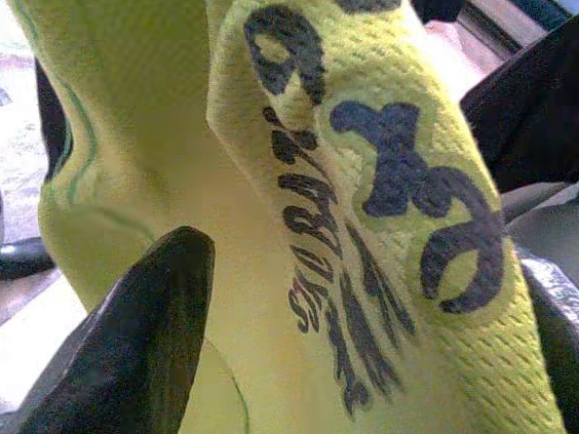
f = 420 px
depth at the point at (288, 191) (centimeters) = 8
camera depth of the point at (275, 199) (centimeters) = 8
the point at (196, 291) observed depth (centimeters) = 8
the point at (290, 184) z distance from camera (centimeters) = 8
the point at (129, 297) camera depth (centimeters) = 7
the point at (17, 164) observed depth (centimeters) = 83
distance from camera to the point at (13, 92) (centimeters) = 89
